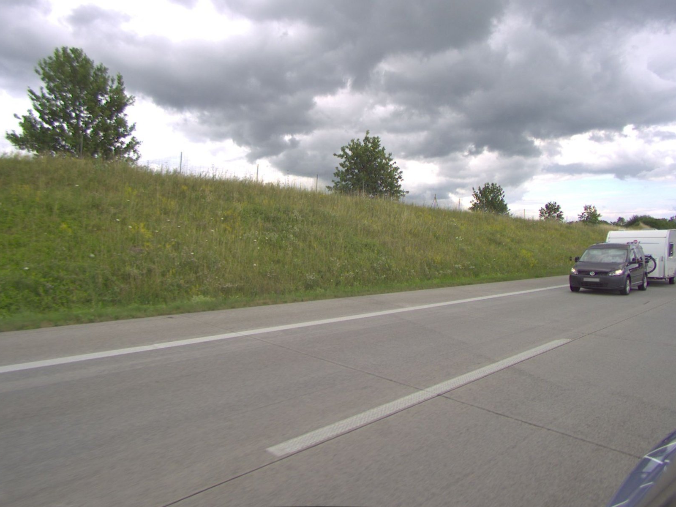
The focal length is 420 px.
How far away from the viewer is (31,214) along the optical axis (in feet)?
45.3

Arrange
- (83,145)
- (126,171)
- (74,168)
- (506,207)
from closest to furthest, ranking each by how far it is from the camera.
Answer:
1. (74,168)
2. (126,171)
3. (83,145)
4. (506,207)

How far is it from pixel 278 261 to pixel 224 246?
229 centimetres

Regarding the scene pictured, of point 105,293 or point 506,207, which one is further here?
point 506,207

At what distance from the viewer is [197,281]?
45.5 feet

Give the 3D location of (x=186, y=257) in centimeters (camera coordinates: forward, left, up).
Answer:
(1455, 533, -13)

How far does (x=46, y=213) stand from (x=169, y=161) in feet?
26.9

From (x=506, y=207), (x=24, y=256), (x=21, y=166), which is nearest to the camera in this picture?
(x=24, y=256)

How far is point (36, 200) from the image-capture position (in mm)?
14490

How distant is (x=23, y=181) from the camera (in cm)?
1582

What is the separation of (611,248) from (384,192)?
896 inches

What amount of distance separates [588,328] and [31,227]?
614 inches

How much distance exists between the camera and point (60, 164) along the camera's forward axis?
695 inches

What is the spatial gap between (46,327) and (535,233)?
44643 mm

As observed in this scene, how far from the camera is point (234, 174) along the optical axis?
23.9m

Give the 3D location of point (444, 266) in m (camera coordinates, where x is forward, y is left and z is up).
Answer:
(24.14, -6.03, -0.72)

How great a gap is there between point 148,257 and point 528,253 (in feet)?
97.2

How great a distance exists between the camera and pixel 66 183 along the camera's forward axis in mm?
16753

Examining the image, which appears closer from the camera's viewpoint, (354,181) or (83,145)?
(83,145)

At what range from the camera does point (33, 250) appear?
12002 millimetres

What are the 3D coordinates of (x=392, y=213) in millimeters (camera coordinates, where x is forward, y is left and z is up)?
(30025, -3883, 2713)

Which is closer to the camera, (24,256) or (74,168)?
(24,256)

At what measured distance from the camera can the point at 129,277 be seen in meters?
12.5
